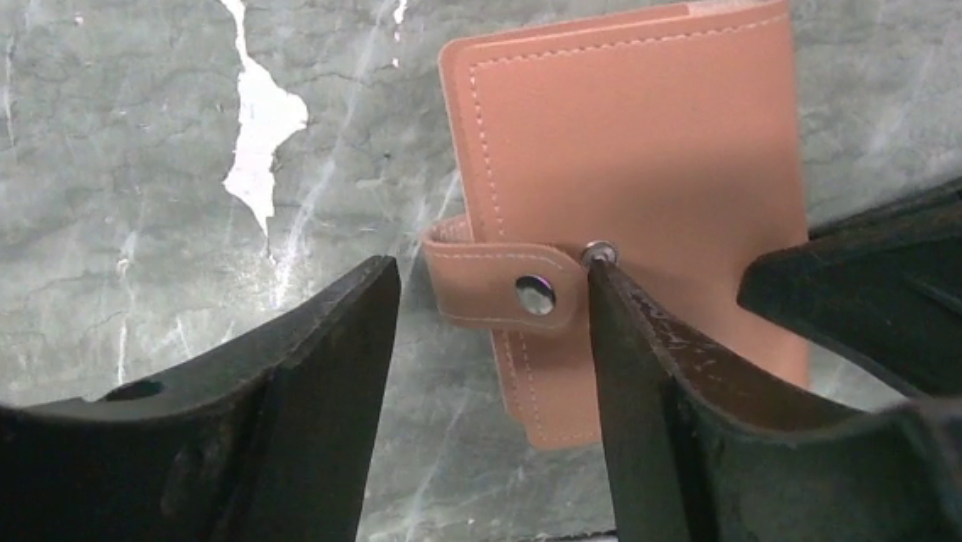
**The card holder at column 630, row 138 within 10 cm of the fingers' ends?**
yes

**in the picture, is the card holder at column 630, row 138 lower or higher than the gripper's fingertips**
higher

